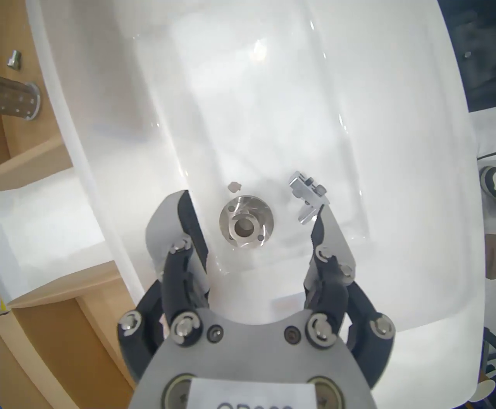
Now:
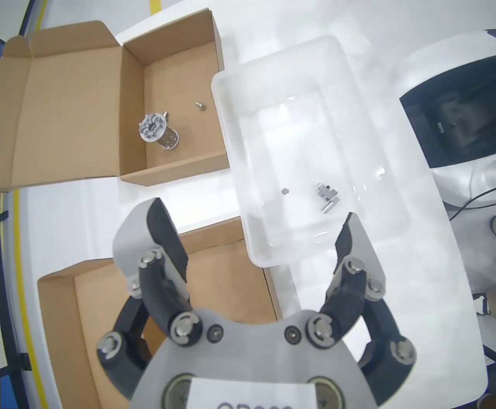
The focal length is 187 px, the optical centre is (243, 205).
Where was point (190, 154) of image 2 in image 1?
hidden
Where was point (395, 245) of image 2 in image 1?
[404, 262]
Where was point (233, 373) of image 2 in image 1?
on the gripper
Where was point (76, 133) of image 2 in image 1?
out of view
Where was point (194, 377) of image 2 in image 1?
on the gripper
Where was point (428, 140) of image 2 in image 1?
hidden
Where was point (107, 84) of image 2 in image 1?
out of view
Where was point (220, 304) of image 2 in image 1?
hidden
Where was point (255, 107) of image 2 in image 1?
[173, 18]
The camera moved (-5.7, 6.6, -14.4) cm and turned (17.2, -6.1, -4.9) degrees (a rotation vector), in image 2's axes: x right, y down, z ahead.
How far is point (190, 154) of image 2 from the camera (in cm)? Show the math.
Match in image 1: hidden, so can't triangulate
Depth ≈ 37.1 cm
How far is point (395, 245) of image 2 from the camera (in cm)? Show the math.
Match in image 1: (404, 262)
Lens distortion: too large to triangulate
Depth ≈ 29.1 cm
